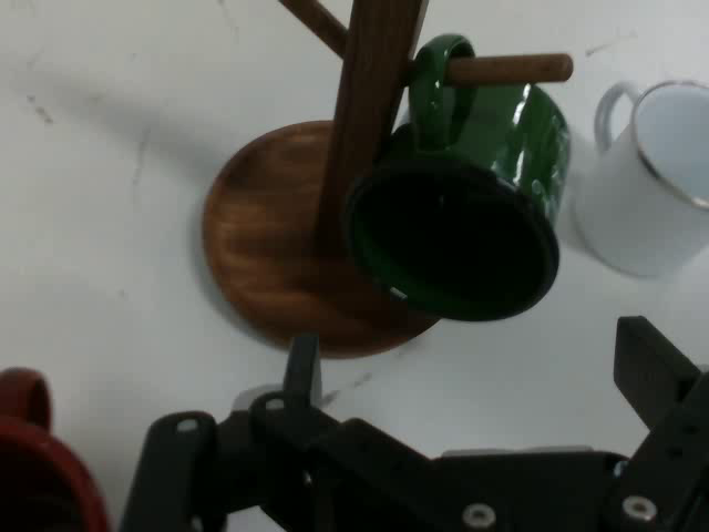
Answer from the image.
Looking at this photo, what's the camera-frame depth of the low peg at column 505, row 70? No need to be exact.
Somewhere near 24 cm.
